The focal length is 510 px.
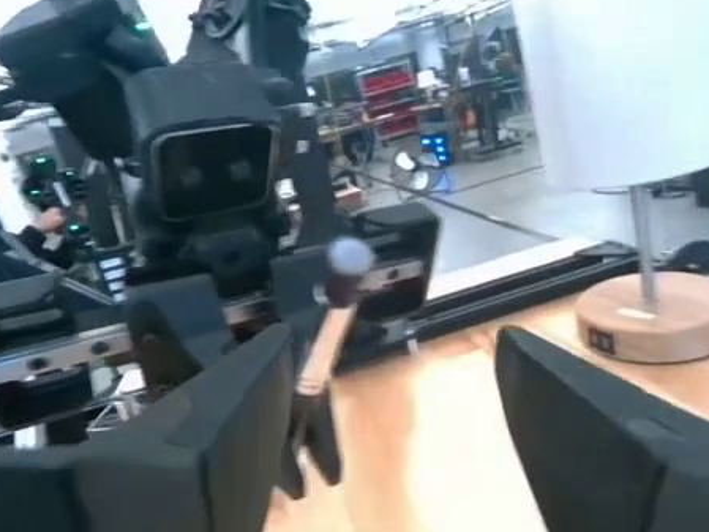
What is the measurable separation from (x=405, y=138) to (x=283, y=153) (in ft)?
15.441

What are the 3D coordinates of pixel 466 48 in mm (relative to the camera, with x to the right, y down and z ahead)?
(1010, -1971, 4692)

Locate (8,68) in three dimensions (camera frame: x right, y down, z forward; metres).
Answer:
(-0.134, -0.076, 0.194)

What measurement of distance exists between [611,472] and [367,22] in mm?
4853

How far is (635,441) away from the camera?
0.065 meters

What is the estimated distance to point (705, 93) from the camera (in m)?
0.408

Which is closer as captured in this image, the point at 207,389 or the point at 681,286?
the point at 207,389

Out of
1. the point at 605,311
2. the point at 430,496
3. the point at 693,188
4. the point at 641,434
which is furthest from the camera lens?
the point at 693,188

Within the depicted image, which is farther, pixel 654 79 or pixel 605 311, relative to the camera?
pixel 605 311

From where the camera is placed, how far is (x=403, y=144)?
4744 mm

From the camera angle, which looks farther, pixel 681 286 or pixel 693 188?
pixel 693 188

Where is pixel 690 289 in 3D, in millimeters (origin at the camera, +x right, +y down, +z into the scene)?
(333, 24, 515)

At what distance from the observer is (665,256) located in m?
0.615

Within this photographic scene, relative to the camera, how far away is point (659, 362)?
18.56 inches

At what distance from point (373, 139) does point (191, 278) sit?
465.0cm

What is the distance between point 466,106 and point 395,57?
0.803 metres

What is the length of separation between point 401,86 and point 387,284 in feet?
15.403

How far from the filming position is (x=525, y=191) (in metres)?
4.312

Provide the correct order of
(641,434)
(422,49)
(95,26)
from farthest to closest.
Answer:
(422,49) > (95,26) > (641,434)

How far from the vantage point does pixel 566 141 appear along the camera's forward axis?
457 mm

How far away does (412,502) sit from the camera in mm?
387

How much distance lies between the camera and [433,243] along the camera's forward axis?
9.19 inches

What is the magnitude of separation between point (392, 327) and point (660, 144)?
0.340 meters
